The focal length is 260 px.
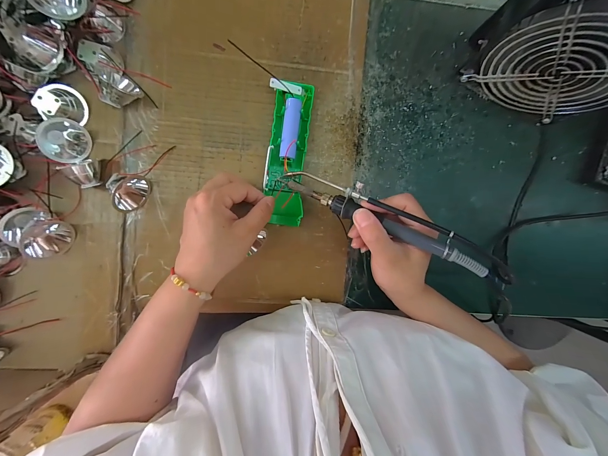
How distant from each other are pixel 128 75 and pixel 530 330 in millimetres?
1561

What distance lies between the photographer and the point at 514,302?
560 mm

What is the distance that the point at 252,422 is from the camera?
0.174 metres

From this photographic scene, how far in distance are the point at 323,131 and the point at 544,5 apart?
0.205 meters

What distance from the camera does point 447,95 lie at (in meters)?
0.315

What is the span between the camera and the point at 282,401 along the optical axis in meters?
0.180

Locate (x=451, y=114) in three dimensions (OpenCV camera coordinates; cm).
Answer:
(18.4, -14.1, 31.8)

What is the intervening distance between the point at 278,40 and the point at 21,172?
0.996ft

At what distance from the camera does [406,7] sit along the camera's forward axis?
300 millimetres

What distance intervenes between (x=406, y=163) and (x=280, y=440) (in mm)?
308

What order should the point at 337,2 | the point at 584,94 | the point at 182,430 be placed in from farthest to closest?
the point at 337,2 > the point at 584,94 > the point at 182,430

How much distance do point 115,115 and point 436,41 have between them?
1.251 feet

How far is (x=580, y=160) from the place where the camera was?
31.8cm

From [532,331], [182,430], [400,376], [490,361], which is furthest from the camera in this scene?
[532,331]

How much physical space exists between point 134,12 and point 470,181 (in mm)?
435

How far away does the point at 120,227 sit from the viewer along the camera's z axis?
0.943 ft

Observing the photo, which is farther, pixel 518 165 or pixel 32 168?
pixel 518 165

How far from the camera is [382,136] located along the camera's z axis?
319 millimetres

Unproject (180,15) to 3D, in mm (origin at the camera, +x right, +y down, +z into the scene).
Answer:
(-137, -236, 284)

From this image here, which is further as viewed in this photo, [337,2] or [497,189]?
[497,189]

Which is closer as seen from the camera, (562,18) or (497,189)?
(562,18)

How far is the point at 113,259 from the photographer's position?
0.286 meters

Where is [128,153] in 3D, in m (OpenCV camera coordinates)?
(-0.197, -0.084, 0.287)
